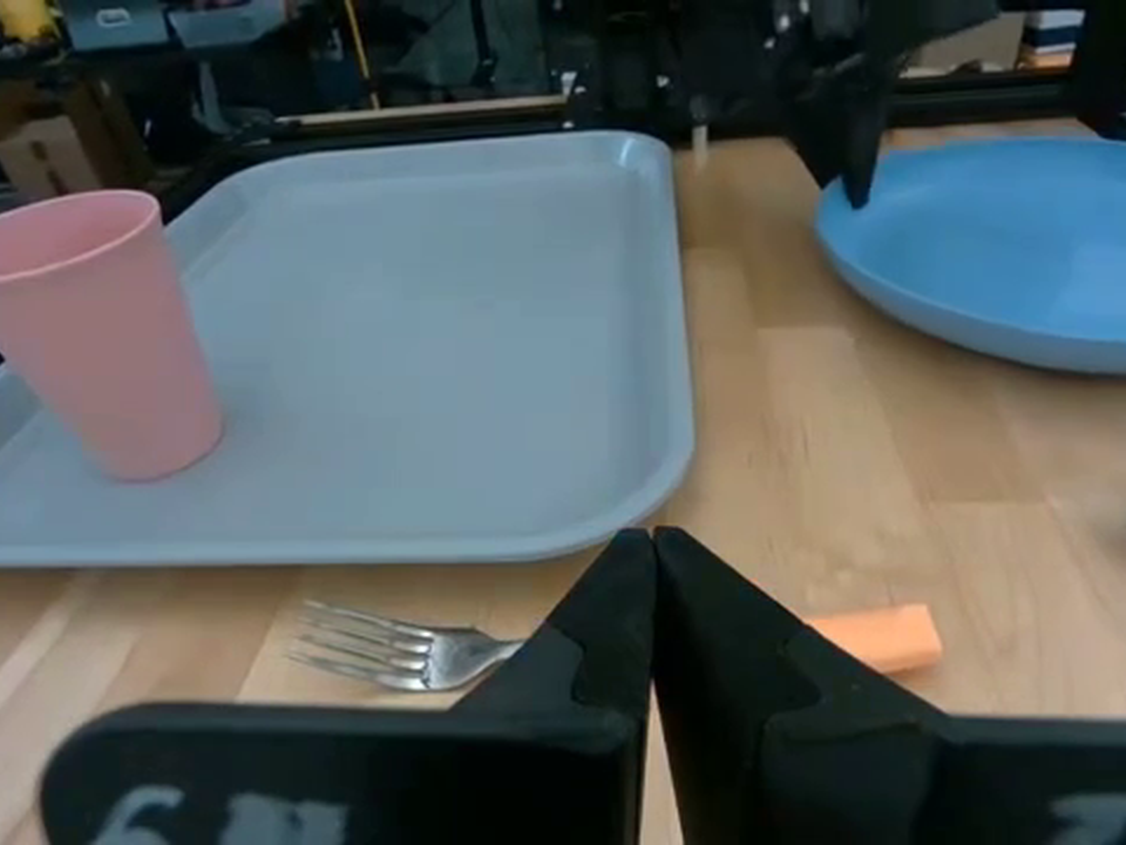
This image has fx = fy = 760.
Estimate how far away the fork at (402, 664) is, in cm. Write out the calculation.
Real size ≈ 2.3 cm
Endpoints: (398, 689), (410, 622)
Apparent size = √((410 - 398)² + (689 - 622)²) = 68 px
Depth = focal length × real size / apparent size = 760 × 2.3 / 68 = 25.7 cm
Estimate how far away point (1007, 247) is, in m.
0.414
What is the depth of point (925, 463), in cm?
29.7
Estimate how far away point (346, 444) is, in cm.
34.4
